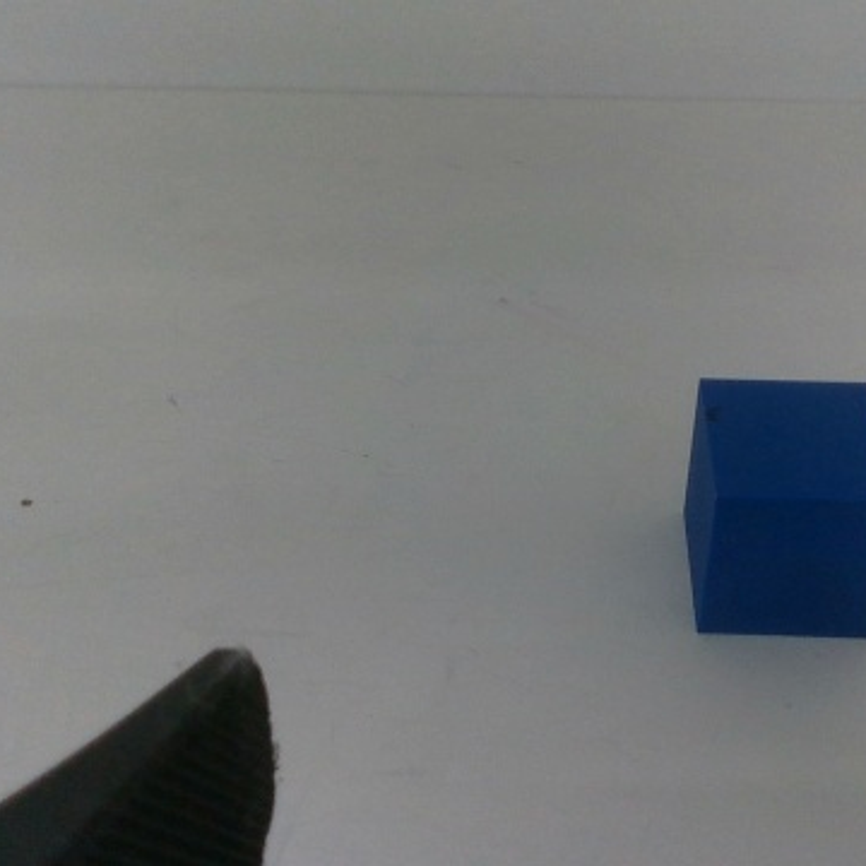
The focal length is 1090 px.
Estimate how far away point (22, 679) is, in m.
0.289
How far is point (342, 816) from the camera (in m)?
0.260
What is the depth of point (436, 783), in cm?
26.8
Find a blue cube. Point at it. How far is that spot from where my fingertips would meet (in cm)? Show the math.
Where the fingertips would meet: at (607, 720), depth ≈ 11.9 cm
Blue cube: at (799, 484), depth ≈ 27.5 cm
Forward = object depth − fingertip depth = 27.5 − 11.9 = 15.6 cm
Right of the fingertips ≈ 5.7 cm
Down from the fingertips ≈ -1.8 cm
Distance = √(forward² + right² + down²) = √(15.6² + 5.7² + (-1.8)²) = 16.7 cm
